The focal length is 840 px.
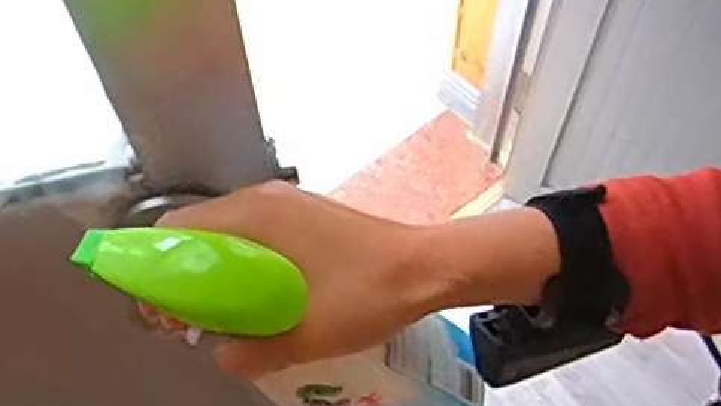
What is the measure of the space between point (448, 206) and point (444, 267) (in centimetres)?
117.1

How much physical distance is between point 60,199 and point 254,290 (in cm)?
17.1

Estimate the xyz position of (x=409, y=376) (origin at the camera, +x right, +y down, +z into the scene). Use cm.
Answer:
(2.3, 8.1, 39.4)

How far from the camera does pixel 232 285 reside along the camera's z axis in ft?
1.01

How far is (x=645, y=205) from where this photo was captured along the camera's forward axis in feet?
1.15

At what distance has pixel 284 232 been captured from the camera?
33.1 cm

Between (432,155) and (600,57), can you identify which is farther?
(432,155)

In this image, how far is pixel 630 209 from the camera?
35.1cm

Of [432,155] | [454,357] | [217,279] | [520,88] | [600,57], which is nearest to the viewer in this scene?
[217,279]

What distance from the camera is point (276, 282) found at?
314 mm

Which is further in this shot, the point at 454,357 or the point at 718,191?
the point at 454,357

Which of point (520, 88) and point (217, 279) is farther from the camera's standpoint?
point (520, 88)

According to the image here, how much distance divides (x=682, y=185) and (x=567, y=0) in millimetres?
875

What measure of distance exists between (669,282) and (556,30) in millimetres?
931

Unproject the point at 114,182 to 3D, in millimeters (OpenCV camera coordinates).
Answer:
(-128, -11, 431)

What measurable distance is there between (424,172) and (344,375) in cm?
118.4

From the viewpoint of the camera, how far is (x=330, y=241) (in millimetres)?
336

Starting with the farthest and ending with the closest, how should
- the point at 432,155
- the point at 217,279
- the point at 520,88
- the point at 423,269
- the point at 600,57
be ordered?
the point at 432,155 > the point at 520,88 > the point at 600,57 > the point at 423,269 > the point at 217,279

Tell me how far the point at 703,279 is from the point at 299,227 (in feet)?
0.55

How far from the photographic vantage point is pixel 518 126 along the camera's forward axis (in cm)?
141.1

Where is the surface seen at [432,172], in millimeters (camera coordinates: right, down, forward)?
(131, -57, 1542)

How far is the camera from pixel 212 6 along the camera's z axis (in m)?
0.33

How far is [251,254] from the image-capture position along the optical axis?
314 millimetres
